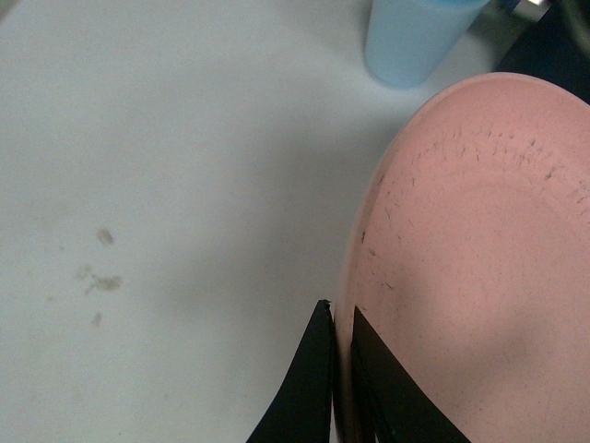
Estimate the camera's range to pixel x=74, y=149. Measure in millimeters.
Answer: around 264 millimeters
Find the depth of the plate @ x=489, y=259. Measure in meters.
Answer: around 0.152 meters
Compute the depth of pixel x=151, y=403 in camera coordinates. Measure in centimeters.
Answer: around 20.8 centimeters
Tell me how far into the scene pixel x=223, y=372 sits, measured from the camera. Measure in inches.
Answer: around 8.6 inches
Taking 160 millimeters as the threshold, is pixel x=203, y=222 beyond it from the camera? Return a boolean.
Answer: true
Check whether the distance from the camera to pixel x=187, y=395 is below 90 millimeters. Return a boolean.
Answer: false
